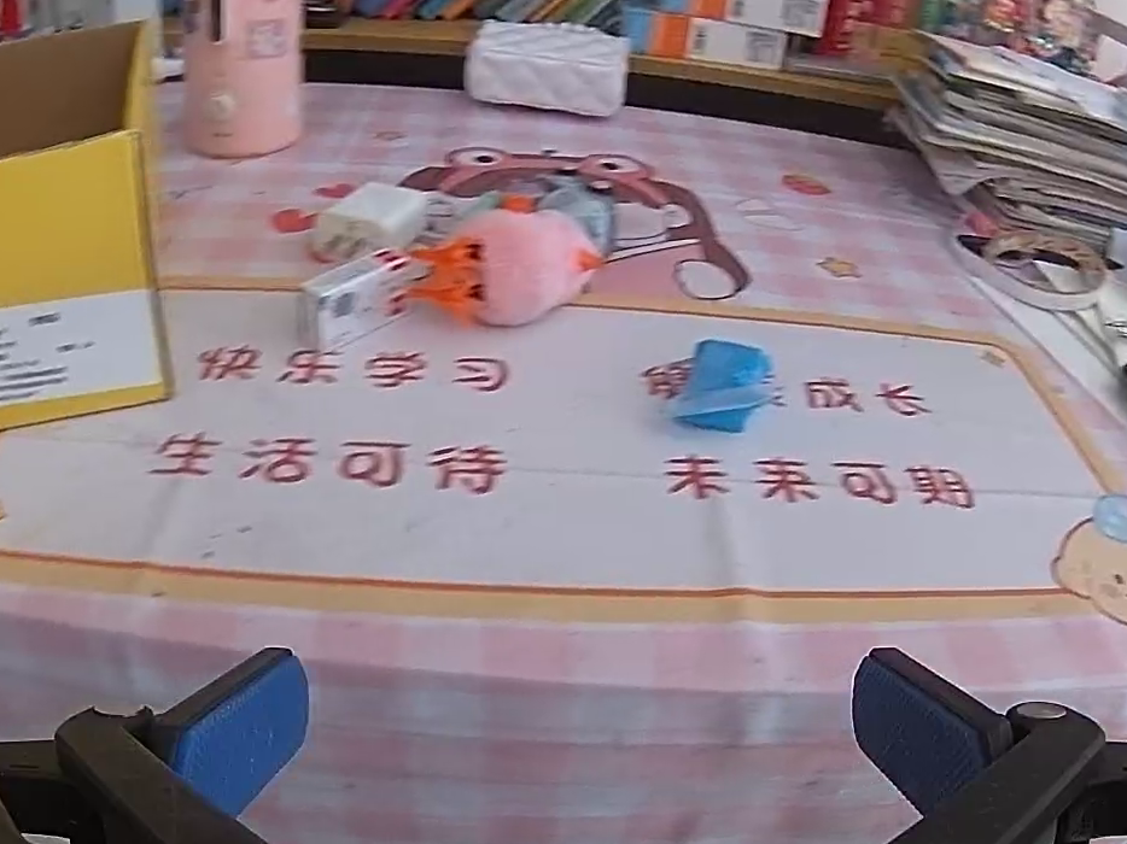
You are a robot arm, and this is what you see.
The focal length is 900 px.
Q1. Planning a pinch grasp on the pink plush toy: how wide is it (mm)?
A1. ~77mm

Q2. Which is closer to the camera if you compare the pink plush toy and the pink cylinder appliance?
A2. the pink plush toy

